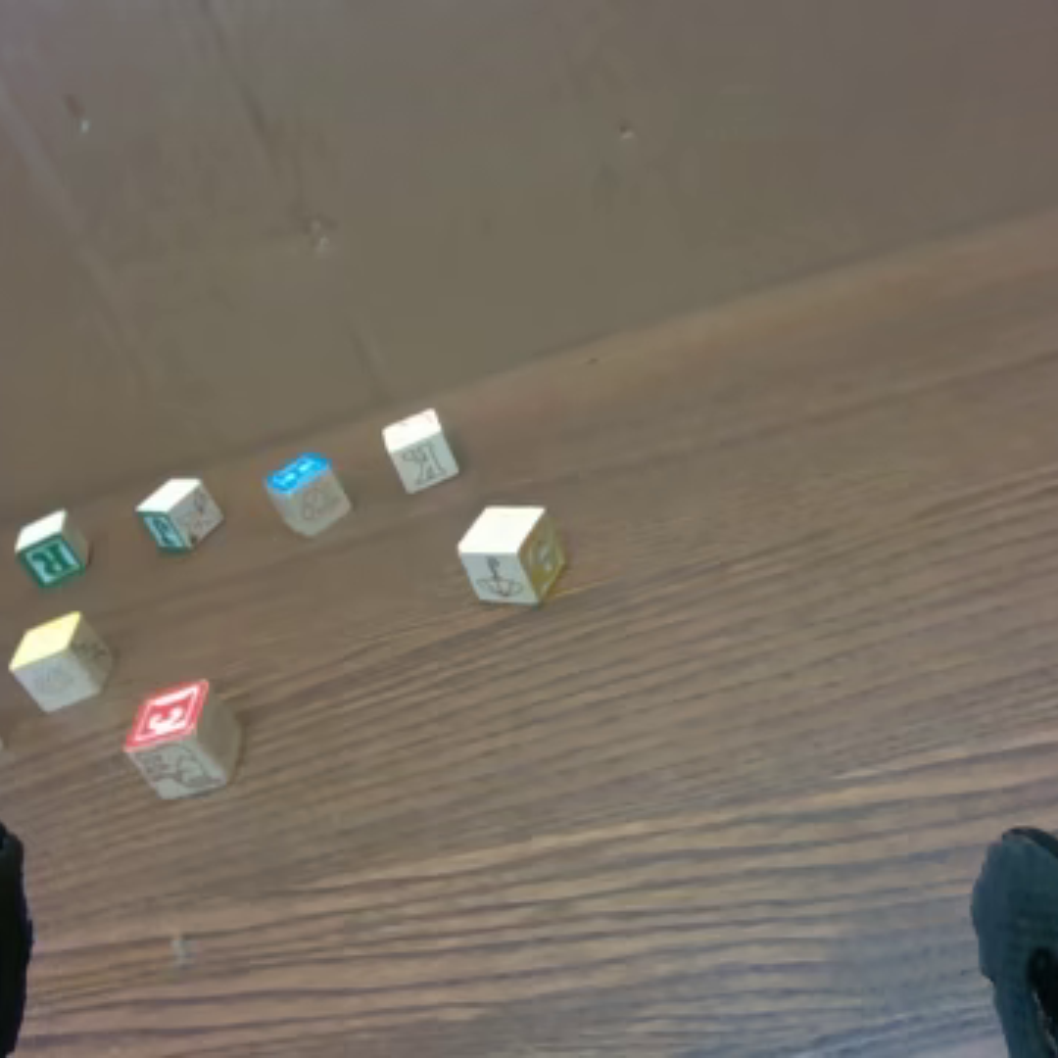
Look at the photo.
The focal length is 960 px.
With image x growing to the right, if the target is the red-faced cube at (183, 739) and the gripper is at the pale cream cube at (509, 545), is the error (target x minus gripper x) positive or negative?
negative

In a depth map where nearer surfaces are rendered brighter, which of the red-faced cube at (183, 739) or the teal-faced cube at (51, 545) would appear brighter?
the red-faced cube

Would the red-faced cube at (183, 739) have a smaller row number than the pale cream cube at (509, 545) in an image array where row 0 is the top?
no

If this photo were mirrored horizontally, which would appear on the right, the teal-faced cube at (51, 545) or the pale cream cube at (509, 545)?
the teal-faced cube

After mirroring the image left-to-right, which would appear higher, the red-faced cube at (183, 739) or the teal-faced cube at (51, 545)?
the teal-faced cube

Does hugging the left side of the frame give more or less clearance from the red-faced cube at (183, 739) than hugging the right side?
less

